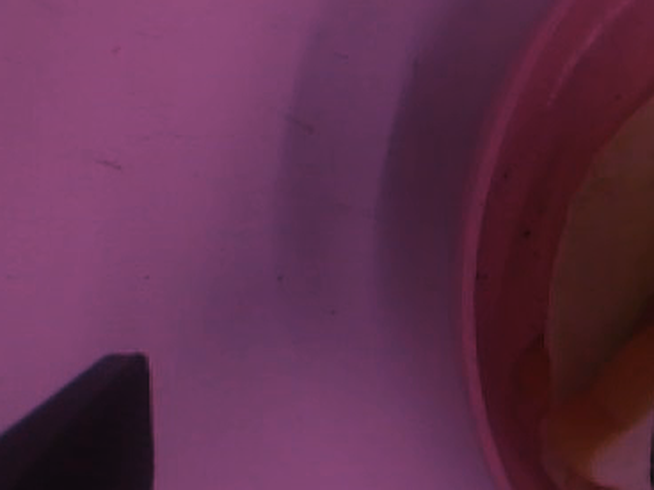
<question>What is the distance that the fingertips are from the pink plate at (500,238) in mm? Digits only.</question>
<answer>99</answer>
